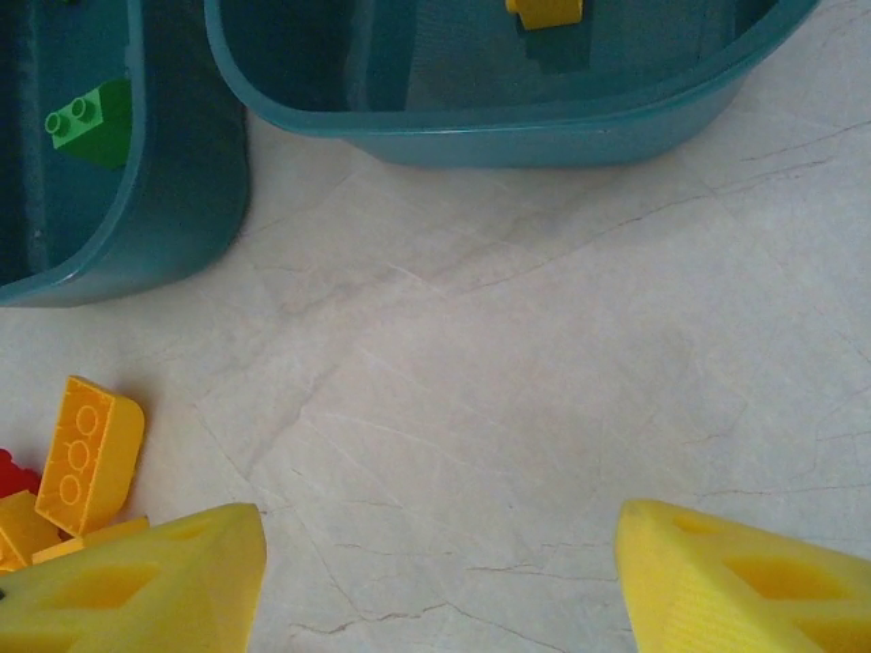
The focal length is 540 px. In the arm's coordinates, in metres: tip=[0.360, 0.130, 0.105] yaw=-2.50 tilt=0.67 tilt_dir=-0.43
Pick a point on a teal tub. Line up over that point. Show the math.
Teal tub: at (428, 82)
Spot straight below the gripper: (535, 461)
Gap right in the picture ~ -0.034 m
Gap up in the picture ~ 0.139 m
Picture right, in the arm's axes = (cos(yaw), sin(yaw)) = (cos(-2.50), sin(-2.50)) = (-0.801, -0.598)
Picture up, in the arm's axes = (-sin(yaw), cos(yaw)) = (0.598, -0.801)
Move = gap right * picture right + gap up * picture up = -0.034 * (-0.801, -0.598) + 0.139 * (0.598, -0.801) = (0.110, -0.091) m
Goal = tip + move = (0.360, 0.130) + (0.110, -0.091) = (0.470, 0.039) m
Length of the move = sqrt(0.110**2 + (-0.091)**2) = 0.143 m
Already lined up (within 0.02 m)? 0.143 >= 0.02, so no
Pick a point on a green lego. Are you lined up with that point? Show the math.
Green lego: at (91, 128)
Spot straight below the gripper: (535, 461)
Gap right in the picture ~ -0.178 m
Gap up in the picture ~ 0.137 m
Picture right, in the arm's axes = (cos(yaw), sin(yaw)) = (cos(-2.50), sin(-2.50)) = (-0.801, -0.598)
Picture up, in the arm's axes = (-sin(yaw), cos(yaw)) = (0.598, -0.801)
Move = gap right * picture right + gap up * picture up = -0.178 * (-0.801, -0.598) + 0.137 * (0.598, -0.801) = (0.225, -0.003) m
Goal = tip + move = (0.360, 0.130) + (0.225, -0.003) = (0.585, 0.127) m
Length of the move = sqrt(0.225**2 + (-0.003)**2) = 0.225 m
Lined up (within 0.02 m)? 0.225 >= 0.02, so no
